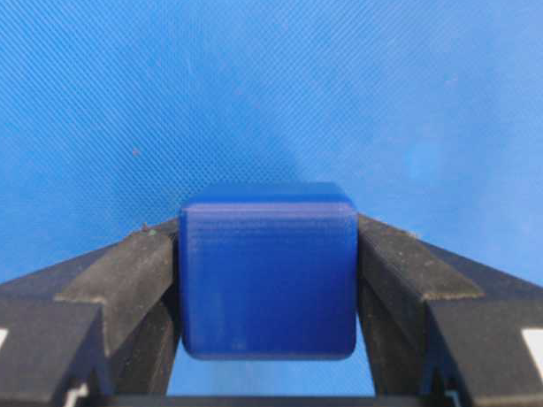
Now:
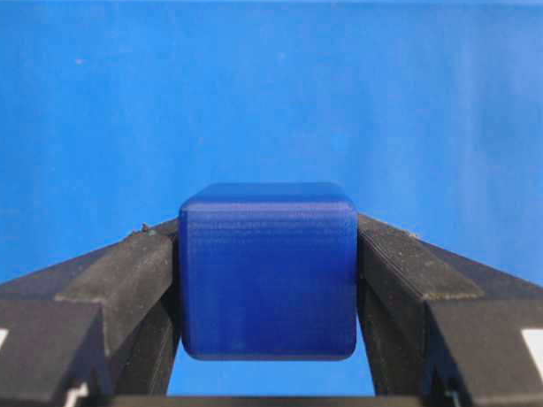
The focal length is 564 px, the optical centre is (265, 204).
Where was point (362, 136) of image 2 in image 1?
[479, 144]
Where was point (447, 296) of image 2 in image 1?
on the gripper
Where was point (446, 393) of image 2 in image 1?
on the gripper
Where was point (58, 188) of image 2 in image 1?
out of view
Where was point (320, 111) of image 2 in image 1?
[395, 89]
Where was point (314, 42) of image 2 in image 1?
out of view
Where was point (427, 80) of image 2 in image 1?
out of view
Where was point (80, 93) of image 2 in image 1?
out of view
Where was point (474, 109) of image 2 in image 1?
out of view
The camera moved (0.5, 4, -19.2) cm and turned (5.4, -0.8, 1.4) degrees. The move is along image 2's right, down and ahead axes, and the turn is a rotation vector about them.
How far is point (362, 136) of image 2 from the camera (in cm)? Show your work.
Match in image 1: (479, 144)
Lens distortion: small
Corrected for the turn = (479, 144) rotated by (-5.4, 0.8, -1.4) degrees = (486, 192)
Parallax in x = 486 - 362 = 124 px
Pixels from centre = 486 - 265 = 221 px
Depth = (focal length * move right - pixels from centre * move ahead) / parallax = (564 * 0.5 - 221 * (-19.2)) / 124 = (282 - (-4243.2)) / 124 = 4525.2 / 124 = 36.5 cm
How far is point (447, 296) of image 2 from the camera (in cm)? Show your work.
Match in image 1: it moves with the camera, so can't triangulate
Depth: about 9.4 cm
